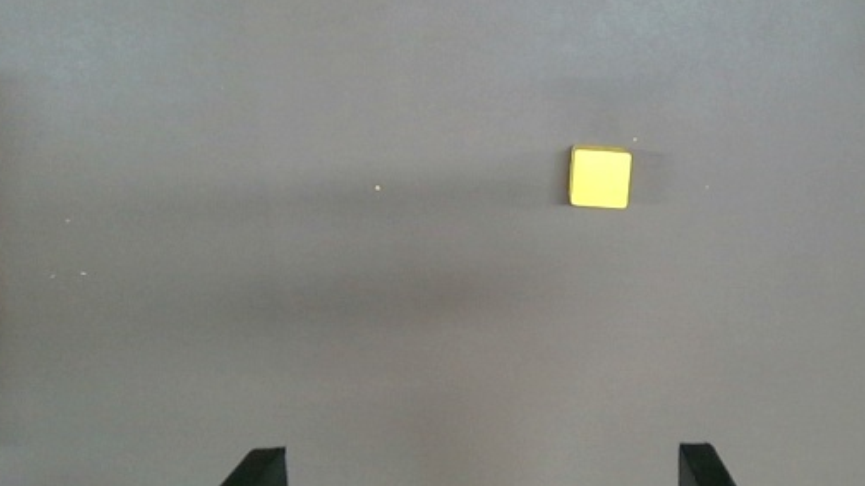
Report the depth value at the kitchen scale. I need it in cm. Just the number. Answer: not in this picture
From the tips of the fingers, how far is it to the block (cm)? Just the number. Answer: 44.0
